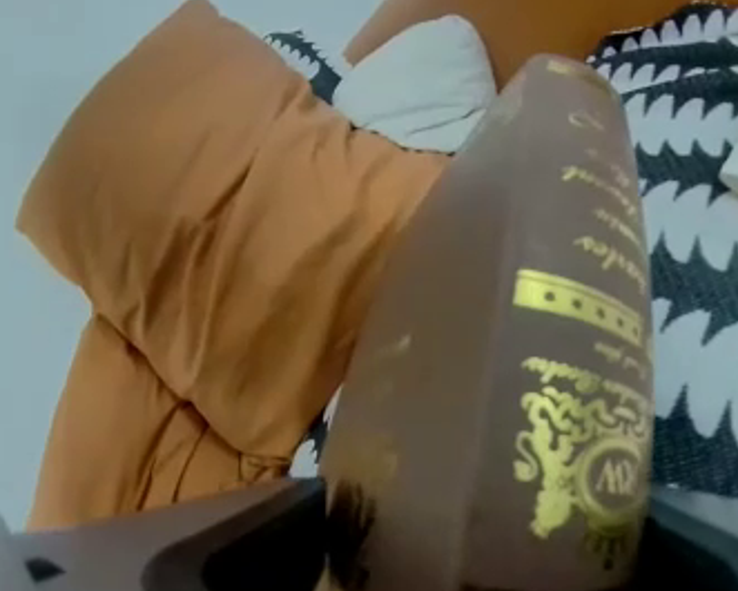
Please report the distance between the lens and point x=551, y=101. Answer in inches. around 3.0 inches
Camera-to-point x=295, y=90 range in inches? around 13.5 inches
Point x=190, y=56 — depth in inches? around 13.3 inches
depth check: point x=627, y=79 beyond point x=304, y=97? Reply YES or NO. NO
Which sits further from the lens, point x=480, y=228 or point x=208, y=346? point x=208, y=346
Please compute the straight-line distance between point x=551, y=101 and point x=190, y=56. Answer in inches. around 16.9 inches
